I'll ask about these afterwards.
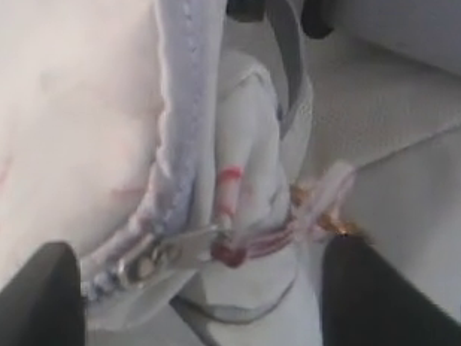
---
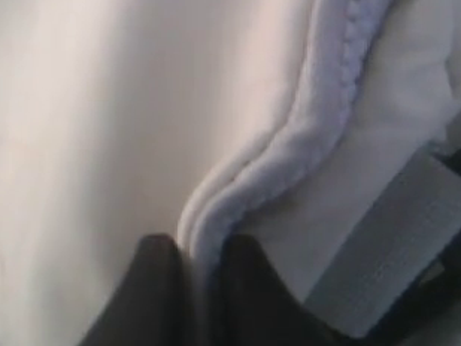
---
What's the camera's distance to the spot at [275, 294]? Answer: 3.8 inches
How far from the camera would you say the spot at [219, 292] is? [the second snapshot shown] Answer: 4.0 inches
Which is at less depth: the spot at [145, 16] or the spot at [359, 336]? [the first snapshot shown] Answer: The spot at [359, 336]
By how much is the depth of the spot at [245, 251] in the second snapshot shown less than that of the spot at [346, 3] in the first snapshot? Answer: 3.8 inches
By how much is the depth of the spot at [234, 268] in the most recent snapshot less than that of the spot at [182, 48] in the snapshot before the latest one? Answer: 1.1 inches
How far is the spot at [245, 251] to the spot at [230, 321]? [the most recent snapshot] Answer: 0.6 inches
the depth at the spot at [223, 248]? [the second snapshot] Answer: 4.3 inches
